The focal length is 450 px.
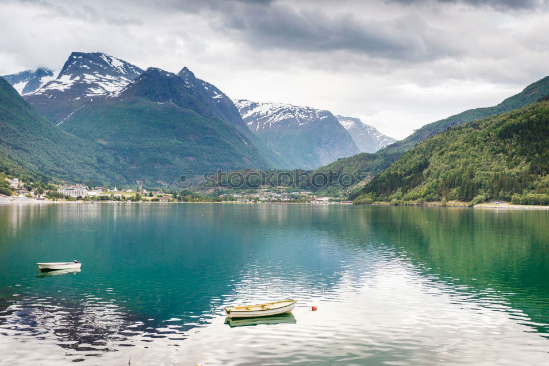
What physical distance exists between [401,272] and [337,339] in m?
27.5

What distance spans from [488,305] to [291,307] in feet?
61.0

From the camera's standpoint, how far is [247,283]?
5143cm

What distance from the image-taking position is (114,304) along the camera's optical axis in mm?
41748

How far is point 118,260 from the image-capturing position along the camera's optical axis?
67752mm

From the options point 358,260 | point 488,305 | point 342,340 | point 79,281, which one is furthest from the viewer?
point 358,260

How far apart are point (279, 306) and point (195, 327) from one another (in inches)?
283

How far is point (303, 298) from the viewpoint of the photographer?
147ft

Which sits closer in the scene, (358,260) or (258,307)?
(258,307)

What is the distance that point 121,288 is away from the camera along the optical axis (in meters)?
49.0

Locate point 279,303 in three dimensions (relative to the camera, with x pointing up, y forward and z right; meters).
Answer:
(-10.18, 38.17, 0.43)

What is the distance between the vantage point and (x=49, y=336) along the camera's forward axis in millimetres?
32269

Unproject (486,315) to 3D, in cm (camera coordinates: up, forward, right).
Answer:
(-1128, 3876, 1807)

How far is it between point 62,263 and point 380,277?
40055mm

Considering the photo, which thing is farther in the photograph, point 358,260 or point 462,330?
point 358,260

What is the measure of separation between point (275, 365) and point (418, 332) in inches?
504

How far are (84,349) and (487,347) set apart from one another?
2733cm

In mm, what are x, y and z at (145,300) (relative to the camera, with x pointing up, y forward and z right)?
(-11377, 43828, -12513)

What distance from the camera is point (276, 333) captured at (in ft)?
113

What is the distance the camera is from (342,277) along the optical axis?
55602 mm

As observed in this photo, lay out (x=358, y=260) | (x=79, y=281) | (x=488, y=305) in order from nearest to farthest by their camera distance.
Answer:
(x=488, y=305) → (x=79, y=281) → (x=358, y=260)

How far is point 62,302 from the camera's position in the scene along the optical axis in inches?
1663
